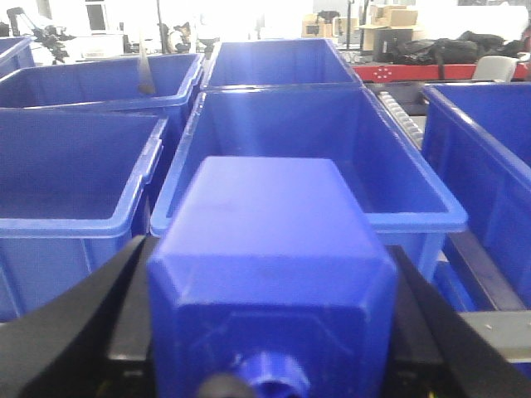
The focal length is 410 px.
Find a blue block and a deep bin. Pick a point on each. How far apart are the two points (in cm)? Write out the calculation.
Blue block: at (271, 273), depth ≈ 7.2 cm
Deep bin: at (299, 61), depth ≈ 125.1 cm
Difference across the image ≈ 40.2 cm
Depth difference = 125.1 - 7.2 = 117.9 cm
Total distance = sqrt(difference across the image^2 + depth difference^2) = sqrt(40.2^2 + 117.9^2) = 124.6 cm
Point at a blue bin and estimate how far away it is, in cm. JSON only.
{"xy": [76, 170], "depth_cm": 77.3}
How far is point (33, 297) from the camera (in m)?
0.515
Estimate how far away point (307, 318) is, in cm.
6.7
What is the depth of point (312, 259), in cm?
7.4
